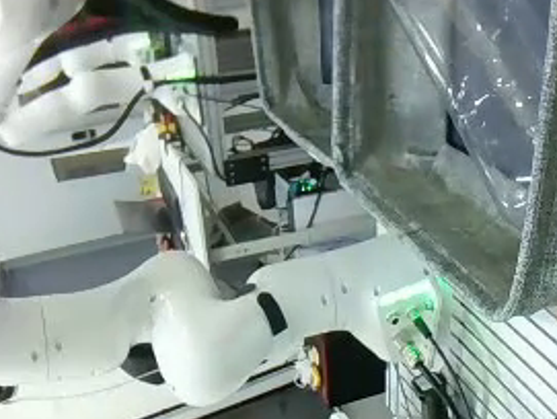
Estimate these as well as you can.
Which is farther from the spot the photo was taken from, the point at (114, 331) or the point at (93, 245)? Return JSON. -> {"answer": "point at (93, 245)"}
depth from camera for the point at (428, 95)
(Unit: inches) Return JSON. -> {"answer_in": 24.1}
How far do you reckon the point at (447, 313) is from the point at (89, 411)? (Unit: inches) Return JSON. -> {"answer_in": 118.1}
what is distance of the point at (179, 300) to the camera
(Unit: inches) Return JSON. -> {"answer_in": 35.1}
